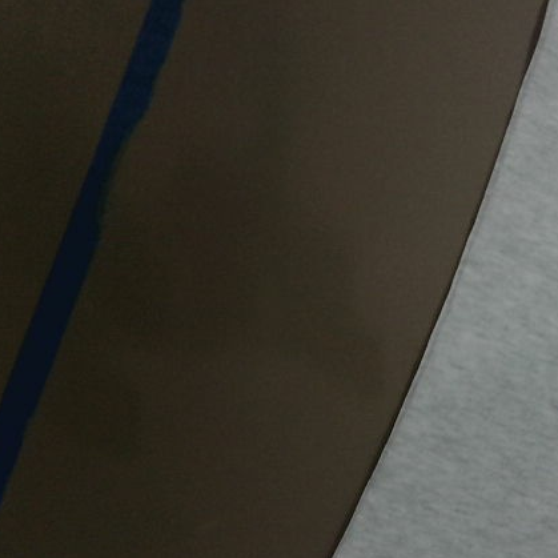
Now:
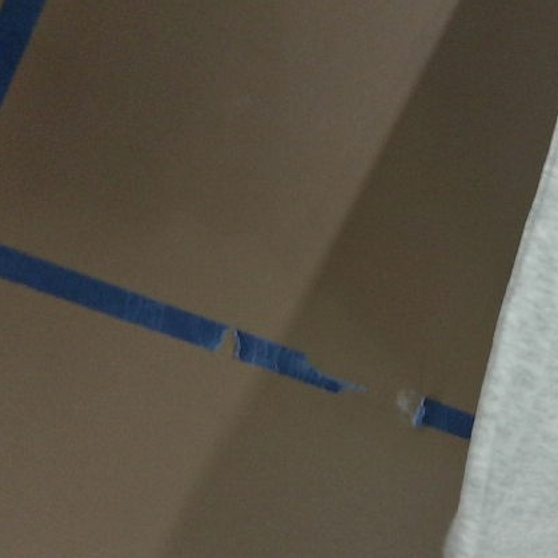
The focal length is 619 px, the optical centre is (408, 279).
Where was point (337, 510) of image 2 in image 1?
out of view
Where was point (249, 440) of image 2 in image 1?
out of view
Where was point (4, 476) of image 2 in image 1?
out of view
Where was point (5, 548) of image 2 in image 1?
out of view
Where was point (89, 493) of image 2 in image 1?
out of view
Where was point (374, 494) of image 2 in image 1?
out of view
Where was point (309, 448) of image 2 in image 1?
out of view
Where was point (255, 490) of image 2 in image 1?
out of view
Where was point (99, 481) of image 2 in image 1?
out of view
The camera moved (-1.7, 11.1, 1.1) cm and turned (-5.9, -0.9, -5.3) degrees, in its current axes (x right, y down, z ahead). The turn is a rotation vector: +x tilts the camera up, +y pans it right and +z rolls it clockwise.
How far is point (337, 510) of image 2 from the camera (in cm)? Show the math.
In image 1: out of view, so can't triangulate
Depth by eye: about 22.9 cm
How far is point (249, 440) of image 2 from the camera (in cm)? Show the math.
In image 1: out of view, so can't triangulate
Depth by eye: about 21.7 cm
